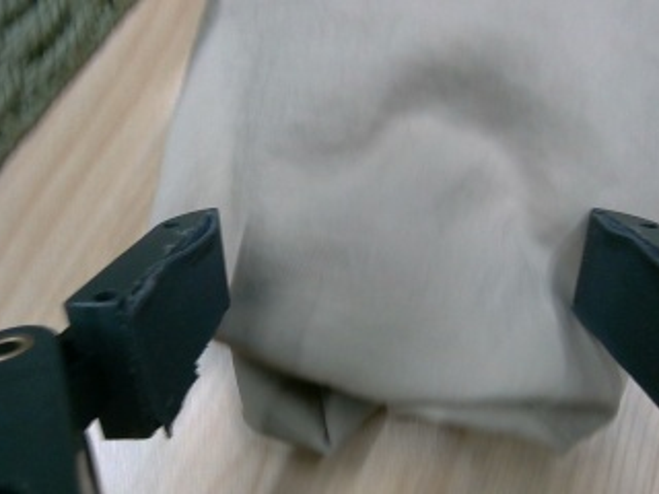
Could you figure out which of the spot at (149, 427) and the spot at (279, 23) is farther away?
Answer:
spot at (279, 23)
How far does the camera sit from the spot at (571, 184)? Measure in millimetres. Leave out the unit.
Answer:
106
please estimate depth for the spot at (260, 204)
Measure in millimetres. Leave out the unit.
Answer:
111
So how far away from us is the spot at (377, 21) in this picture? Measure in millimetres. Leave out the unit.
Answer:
122
